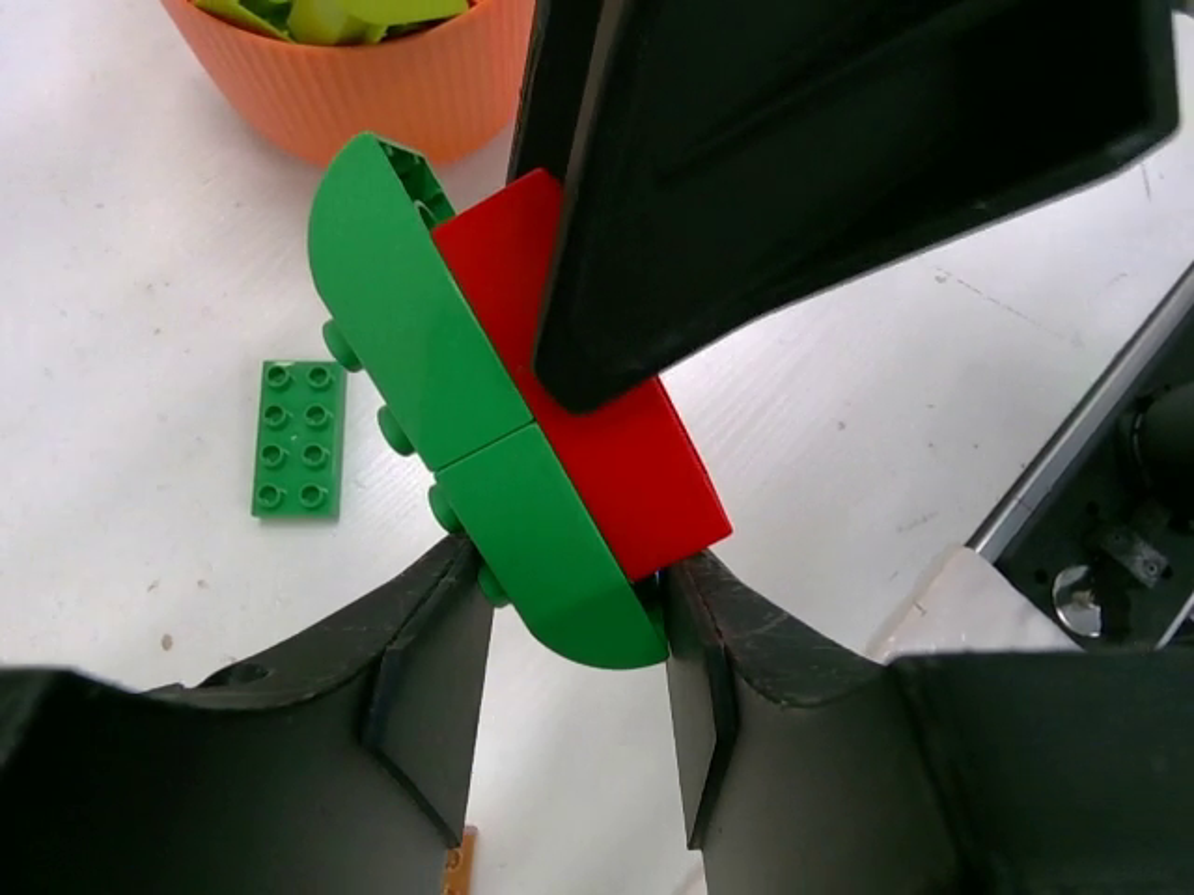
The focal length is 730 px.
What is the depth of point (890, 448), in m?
0.319
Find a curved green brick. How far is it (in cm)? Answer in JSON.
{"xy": [450, 429], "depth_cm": 11.4}
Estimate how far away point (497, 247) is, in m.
0.107
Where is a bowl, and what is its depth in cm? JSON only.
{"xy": [375, 96], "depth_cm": 25.2}
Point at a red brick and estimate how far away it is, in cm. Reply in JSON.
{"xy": [607, 450], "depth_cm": 11.6}
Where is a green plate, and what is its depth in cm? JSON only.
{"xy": [301, 439], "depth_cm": 28.8}
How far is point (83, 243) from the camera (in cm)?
30.4
